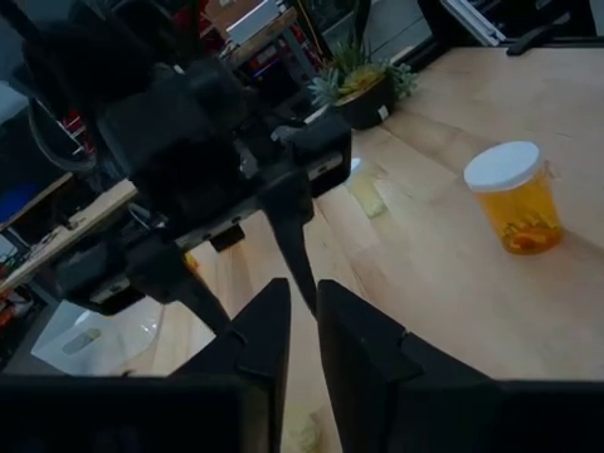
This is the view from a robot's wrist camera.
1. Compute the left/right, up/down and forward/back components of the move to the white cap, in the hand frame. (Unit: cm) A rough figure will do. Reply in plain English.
Roughly 13 centimeters right, 1 centimeter up and 16 centimeters forward.
